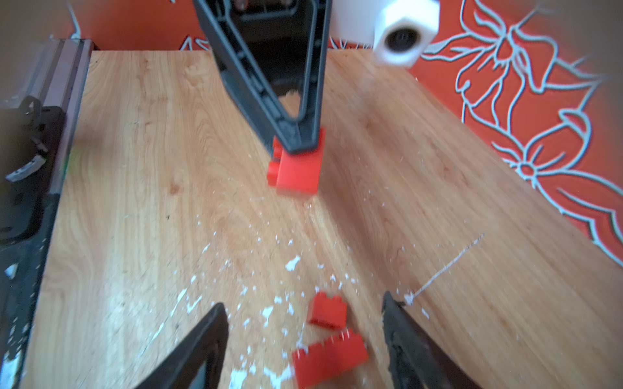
depth of the point at (460, 281)
Tell me briefly.
Somewhere near 27.8 cm.
How far is the point at (62, 290) from me, looking through this camera? Tell me briefly.
Roughly 20.3 cm.
The point at (66, 306) is how far from the camera? Tell me briefly.
About 19.7 cm.
What distance separates the point at (253, 308) from the camera? Tell me briefly.
22.1 cm from the camera.
Distance of the point at (448, 32) from the lens? Tell me briefly.
About 51.7 cm from the camera.
